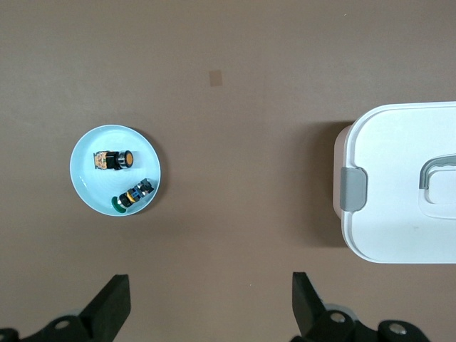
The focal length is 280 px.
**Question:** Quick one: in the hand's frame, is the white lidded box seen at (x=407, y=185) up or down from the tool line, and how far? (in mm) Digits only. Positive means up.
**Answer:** 25

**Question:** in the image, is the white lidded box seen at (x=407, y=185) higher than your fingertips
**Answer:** yes

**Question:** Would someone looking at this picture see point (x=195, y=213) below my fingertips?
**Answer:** no

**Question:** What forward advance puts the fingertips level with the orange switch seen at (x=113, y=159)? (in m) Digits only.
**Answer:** 0.373

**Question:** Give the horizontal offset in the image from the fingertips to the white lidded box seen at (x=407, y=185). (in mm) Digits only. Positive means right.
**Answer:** 266

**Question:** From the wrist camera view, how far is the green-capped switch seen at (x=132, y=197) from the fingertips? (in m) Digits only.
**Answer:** 0.414

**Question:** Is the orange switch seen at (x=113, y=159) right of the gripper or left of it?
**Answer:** left

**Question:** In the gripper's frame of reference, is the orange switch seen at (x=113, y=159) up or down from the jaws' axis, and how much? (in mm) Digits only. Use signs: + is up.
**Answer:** 58

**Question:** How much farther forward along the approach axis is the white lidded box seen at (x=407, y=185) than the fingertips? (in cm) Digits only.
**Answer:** 23.5

